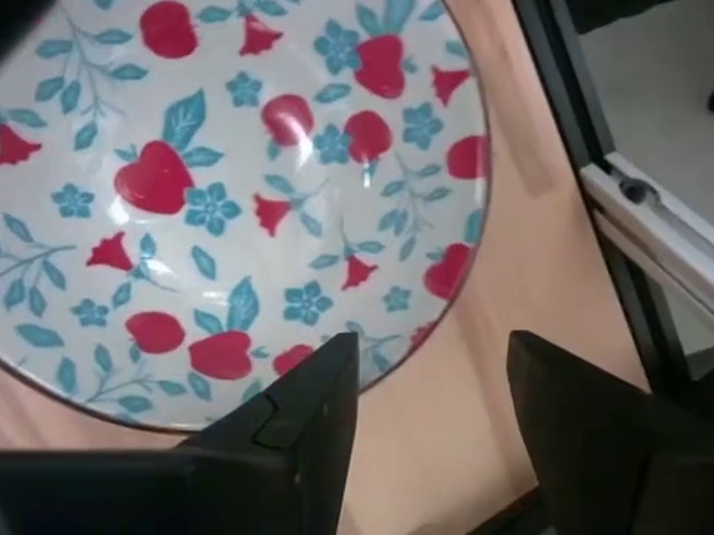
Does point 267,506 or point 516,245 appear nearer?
point 267,506

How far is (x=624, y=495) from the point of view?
0.06 m

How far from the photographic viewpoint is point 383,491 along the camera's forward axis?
0.17 m

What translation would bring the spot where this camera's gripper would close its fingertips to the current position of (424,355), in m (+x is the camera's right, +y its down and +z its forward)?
(0.006, 0.012, 0.066)

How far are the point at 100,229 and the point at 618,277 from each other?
0.18 metres

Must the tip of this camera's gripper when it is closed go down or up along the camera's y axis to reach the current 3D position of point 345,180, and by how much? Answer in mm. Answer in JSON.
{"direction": "up", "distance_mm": 46}

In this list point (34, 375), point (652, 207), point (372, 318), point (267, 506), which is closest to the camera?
point (267, 506)

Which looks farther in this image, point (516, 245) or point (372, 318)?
point (516, 245)

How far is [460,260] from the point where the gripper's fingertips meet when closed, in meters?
0.03

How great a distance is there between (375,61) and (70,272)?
92mm

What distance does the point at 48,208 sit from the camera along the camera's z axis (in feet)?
0.39

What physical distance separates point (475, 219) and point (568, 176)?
8.5 cm

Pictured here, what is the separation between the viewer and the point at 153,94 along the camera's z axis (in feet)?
0.45

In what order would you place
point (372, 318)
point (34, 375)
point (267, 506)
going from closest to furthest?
point (267, 506) → point (34, 375) → point (372, 318)

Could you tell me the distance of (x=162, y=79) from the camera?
0.14m

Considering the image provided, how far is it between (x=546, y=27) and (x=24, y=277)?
18.2 cm

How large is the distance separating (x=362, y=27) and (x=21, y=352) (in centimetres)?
10.6

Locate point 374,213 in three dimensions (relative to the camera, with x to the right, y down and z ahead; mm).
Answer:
(5, -16, 141)

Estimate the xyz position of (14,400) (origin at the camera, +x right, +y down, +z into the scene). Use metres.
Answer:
(-0.100, 0.039, 0.147)

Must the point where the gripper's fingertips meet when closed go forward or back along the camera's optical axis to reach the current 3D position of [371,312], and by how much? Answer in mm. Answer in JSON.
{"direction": "forward", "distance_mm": 23}

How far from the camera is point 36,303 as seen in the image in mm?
106

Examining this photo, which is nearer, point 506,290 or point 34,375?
point 34,375

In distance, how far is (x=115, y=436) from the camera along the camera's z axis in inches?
6.07

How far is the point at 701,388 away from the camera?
186 millimetres

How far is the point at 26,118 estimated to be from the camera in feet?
0.38

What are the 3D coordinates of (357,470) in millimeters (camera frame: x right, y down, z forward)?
(1, 73, 172)

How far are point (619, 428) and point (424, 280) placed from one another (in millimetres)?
68
